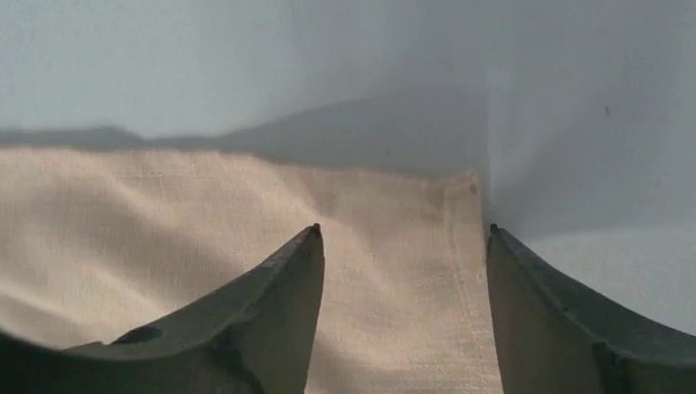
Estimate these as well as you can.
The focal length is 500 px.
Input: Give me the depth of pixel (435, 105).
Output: Maybe 5.6 in.
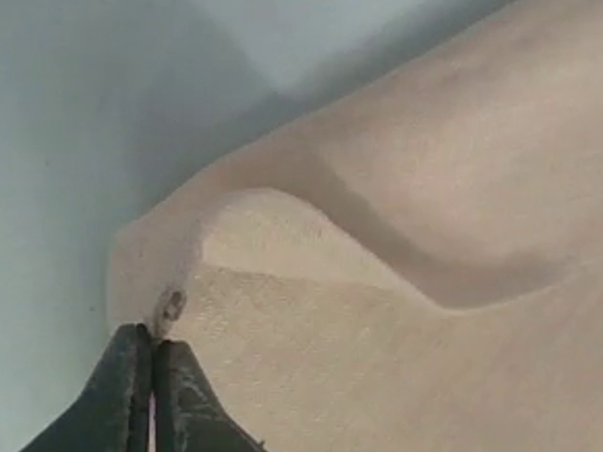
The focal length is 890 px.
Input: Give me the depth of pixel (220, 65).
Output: Maybe 8.5 in.
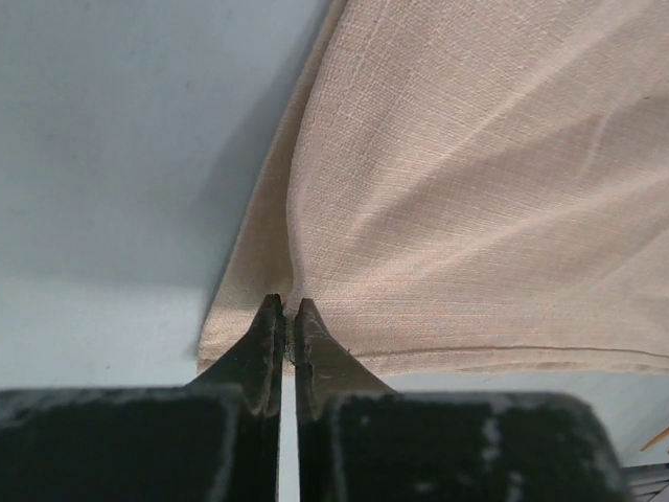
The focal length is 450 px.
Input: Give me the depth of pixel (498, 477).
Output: Maybe 1.2 in.
